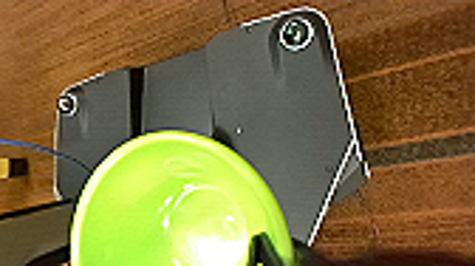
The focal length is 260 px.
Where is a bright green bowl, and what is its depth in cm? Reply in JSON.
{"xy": [179, 207], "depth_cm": 17.1}
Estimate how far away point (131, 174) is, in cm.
16.1
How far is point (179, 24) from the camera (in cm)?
71.6
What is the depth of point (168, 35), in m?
0.72
